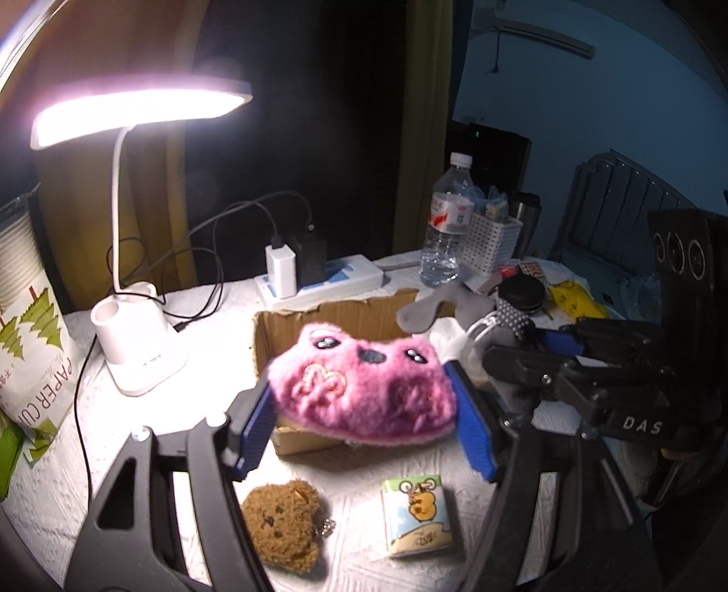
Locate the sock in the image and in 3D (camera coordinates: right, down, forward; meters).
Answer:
(514, 319), at (0.088, 0.014, 0.142)

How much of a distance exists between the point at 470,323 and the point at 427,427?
85mm

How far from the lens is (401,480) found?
0.177 meters

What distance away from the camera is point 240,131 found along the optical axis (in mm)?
550

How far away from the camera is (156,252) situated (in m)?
0.411

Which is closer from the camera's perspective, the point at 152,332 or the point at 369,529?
the point at 369,529

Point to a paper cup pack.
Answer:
(32, 328)

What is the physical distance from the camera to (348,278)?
0.415 m

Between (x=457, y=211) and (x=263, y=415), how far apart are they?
15.11 inches

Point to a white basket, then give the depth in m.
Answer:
[494, 242], 0.479 m

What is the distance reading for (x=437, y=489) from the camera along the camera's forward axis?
6.68 inches

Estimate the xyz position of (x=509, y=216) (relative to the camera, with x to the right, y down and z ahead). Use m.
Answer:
(0.320, -0.166, 0.524)

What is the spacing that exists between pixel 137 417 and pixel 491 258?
1.960ft

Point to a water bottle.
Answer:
(448, 223)

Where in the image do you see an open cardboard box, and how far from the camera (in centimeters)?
(282, 328), 27.2 centimeters

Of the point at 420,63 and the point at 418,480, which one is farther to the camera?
the point at 420,63

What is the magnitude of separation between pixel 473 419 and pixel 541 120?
90.13 inches

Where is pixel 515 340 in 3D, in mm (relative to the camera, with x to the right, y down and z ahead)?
(87, 26, 139)

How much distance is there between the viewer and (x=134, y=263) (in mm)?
354

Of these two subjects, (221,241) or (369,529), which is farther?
(221,241)

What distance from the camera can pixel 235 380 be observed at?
0.263m

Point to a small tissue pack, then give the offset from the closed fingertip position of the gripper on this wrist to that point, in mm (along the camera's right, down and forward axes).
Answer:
[417,515], offset (40, 125, 21)

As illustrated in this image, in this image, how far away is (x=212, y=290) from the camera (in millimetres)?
369
